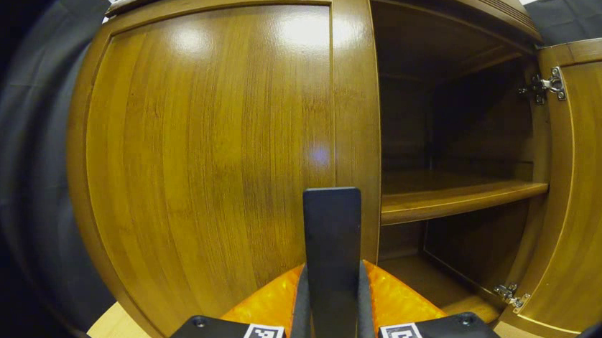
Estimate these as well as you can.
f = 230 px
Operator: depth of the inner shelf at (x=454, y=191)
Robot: Maybe 212 mm.
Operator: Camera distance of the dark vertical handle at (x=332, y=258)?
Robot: Close to 116 mm.
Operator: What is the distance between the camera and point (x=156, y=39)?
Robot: The depth is 129 mm.
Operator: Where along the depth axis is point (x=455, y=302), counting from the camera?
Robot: Looks like 296 mm.
